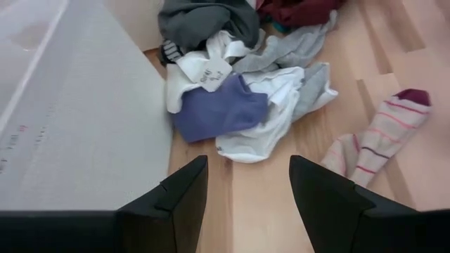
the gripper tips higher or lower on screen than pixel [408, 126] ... Lower.
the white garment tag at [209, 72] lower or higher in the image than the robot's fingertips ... Higher.
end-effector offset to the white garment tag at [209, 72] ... 36 mm left / 19 mm up / 243 mm forward.
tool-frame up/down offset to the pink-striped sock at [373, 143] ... 41 mm down.
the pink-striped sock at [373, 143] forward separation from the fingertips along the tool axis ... 122 mm.
